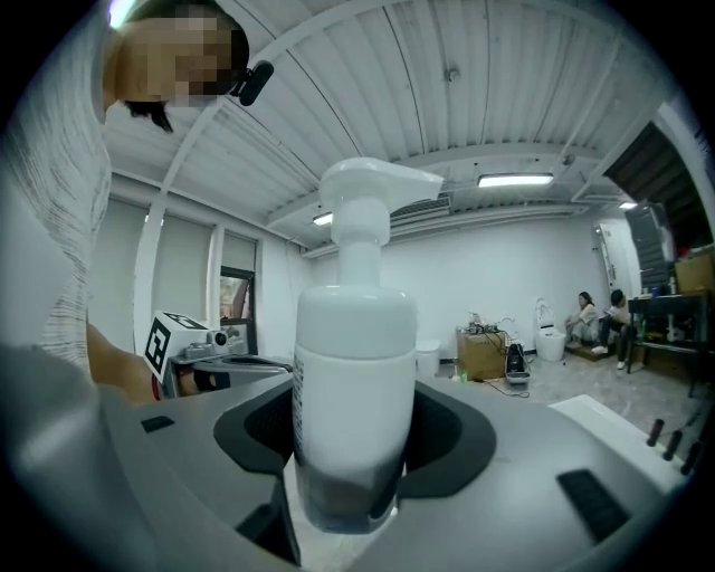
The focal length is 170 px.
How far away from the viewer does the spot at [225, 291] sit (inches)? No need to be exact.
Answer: 94 inches
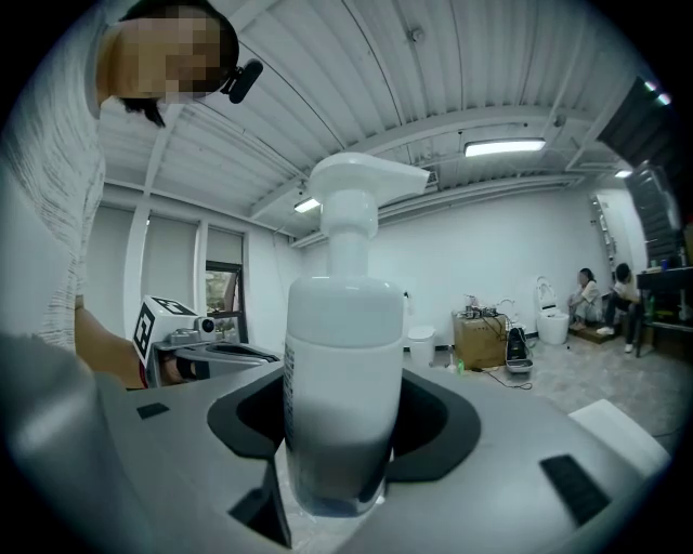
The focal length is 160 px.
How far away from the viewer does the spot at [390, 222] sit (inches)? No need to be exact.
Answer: 118 inches
